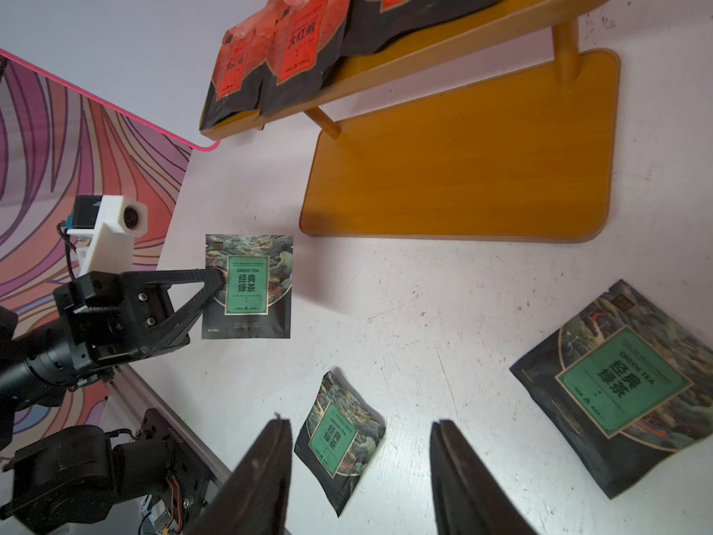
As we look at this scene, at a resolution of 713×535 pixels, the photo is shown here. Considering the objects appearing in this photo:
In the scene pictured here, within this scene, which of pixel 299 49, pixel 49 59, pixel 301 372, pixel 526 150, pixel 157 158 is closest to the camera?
pixel 299 49

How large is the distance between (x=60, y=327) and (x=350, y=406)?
9.68 inches

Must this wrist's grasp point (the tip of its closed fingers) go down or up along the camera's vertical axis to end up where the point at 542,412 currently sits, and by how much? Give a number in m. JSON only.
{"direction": "down", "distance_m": 0.038}

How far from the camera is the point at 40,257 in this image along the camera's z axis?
53.8cm

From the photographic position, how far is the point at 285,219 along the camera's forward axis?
404 mm

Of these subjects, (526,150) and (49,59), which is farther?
(49,59)

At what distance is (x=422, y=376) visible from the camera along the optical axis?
24.6 cm

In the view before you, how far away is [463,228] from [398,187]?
81 mm

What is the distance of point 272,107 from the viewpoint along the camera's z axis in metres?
0.202

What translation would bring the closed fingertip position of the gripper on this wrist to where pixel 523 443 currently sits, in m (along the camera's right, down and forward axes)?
(0.108, 0.059, 0.100)

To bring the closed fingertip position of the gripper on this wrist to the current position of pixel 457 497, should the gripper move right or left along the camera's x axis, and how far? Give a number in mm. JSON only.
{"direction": "right", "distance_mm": 20}

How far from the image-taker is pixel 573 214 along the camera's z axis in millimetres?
200

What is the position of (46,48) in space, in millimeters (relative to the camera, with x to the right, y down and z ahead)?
(-374, -247, 373)

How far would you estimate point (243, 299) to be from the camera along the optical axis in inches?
10.59

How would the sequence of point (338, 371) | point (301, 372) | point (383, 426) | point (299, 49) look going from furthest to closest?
point (301, 372) → point (338, 371) → point (383, 426) → point (299, 49)

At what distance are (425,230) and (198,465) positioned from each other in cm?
38.2

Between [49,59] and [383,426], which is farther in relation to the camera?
[49,59]

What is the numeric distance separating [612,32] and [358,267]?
0.269m

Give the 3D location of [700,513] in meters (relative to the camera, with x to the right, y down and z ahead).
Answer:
(0.173, 0.115, 0.145)

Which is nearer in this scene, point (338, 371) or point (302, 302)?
point (338, 371)

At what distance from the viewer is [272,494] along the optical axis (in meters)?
0.078

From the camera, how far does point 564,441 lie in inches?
7.24

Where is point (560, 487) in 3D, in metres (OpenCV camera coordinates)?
(0.126, 0.126, 0.180)

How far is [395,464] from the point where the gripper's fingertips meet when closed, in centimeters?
17.9

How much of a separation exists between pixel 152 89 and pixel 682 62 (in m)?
0.555

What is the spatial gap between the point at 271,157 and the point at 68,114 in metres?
0.401

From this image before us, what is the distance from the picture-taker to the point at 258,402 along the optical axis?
355 millimetres
